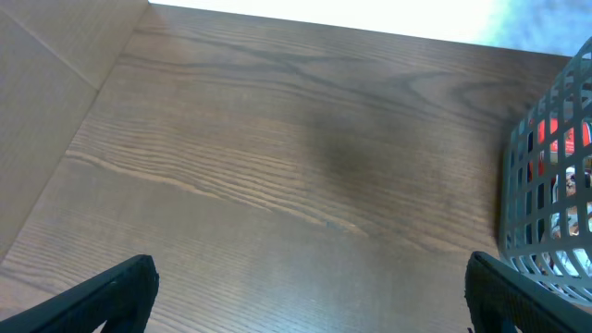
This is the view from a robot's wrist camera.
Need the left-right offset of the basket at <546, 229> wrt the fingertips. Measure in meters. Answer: right by 0.222 m
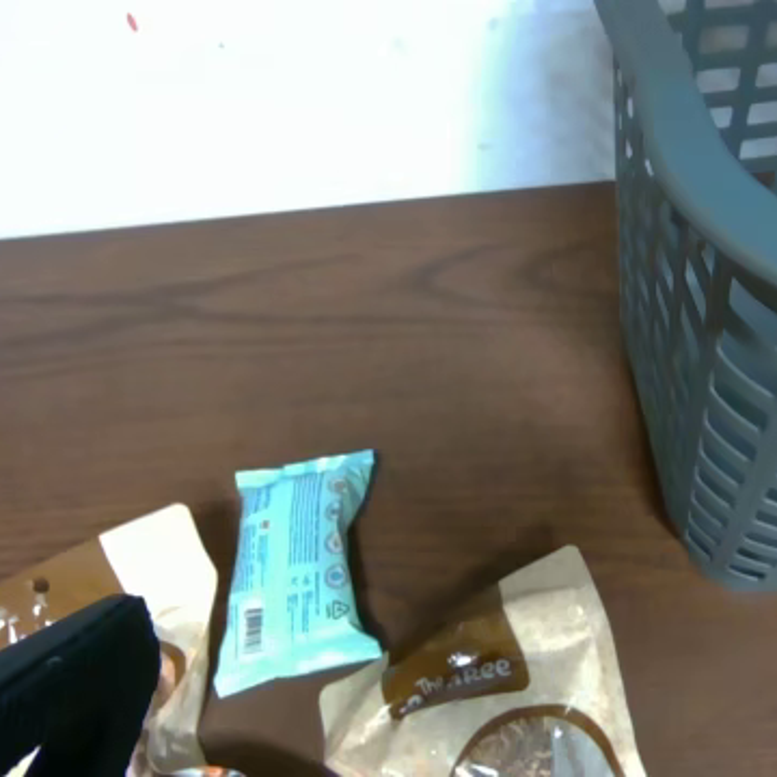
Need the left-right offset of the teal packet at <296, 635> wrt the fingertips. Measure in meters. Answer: left by 0.096 m
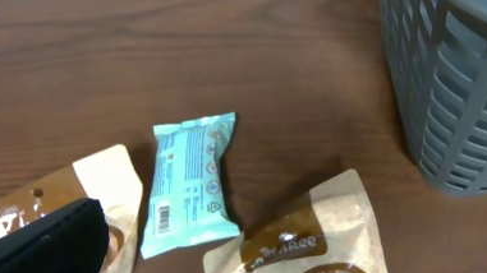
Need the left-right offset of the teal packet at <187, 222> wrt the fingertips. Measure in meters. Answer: left by 0.098 m
